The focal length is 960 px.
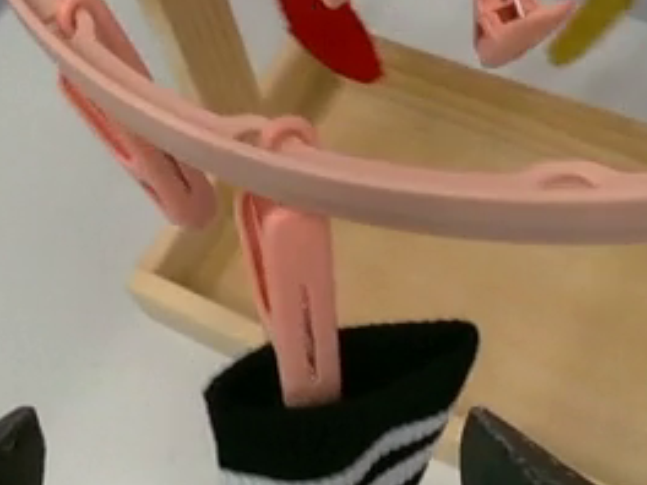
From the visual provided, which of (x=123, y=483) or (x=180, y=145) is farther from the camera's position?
(x=123, y=483)

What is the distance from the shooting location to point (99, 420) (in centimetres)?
62.2

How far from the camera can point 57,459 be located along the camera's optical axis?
2.010 feet

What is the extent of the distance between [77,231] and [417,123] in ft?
0.845

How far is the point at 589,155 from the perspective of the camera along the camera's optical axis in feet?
2.085

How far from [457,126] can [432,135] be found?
0.72 inches

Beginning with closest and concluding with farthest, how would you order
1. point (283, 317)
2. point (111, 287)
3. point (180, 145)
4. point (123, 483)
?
point (180, 145), point (283, 317), point (123, 483), point (111, 287)

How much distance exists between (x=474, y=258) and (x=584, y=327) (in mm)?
82

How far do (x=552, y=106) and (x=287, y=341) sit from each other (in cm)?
44.1

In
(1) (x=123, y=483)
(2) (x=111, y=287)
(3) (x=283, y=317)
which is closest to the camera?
(3) (x=283, y=317)

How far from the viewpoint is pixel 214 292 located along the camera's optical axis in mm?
648

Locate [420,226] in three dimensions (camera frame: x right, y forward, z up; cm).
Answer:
(1.8, 18.1, 0.3)

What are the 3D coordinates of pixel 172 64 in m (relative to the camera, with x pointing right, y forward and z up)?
(-0.083, 0.526, 0.097)

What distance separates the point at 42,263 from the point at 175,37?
25.5cm

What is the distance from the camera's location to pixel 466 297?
0.621 meters

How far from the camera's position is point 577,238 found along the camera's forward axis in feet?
0.572

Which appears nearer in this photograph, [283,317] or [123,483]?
[283,317]

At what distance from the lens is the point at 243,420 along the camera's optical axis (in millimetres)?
234

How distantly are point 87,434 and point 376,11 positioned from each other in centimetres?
38.6

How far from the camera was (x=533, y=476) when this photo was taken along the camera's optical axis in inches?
4.52

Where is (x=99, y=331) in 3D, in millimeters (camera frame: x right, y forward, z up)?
(-155, 653, -62)

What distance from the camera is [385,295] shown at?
629 millimetres
